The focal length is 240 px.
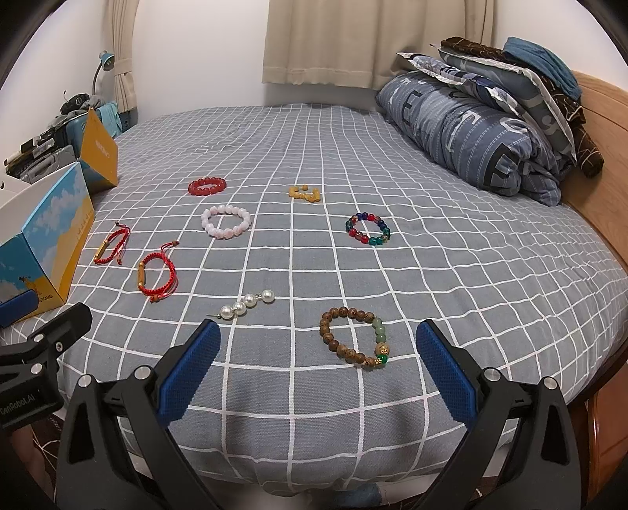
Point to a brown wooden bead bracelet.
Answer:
(355, 337)

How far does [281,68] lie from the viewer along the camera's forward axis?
34.65 inches

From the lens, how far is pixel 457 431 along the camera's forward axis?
0.122m

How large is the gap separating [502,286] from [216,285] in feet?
1.097

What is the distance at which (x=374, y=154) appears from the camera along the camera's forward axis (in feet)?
2.191

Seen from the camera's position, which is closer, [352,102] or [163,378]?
[163,378]

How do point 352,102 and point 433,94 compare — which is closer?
point 433,94

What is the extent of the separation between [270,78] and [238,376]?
3.944 ft

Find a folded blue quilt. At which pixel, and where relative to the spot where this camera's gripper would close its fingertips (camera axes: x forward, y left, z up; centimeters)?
[471, 130], offset (34.5, -39.1, 36.0)

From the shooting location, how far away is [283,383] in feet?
0.508

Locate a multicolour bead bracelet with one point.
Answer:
(368, 230)

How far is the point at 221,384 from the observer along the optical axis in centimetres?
14.8

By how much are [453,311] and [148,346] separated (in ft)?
0.948

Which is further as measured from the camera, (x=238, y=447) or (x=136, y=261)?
(x=136, y=261)

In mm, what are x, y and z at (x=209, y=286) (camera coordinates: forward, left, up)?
(222, 111, -32)

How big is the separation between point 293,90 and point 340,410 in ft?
4.361

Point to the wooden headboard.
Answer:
(601,130)

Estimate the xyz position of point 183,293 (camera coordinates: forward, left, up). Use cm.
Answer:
(21.0, 13.6, -3.8)

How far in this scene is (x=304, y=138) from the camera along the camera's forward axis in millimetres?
771

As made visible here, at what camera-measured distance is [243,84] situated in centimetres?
99.3

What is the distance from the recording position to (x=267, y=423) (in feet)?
0.432
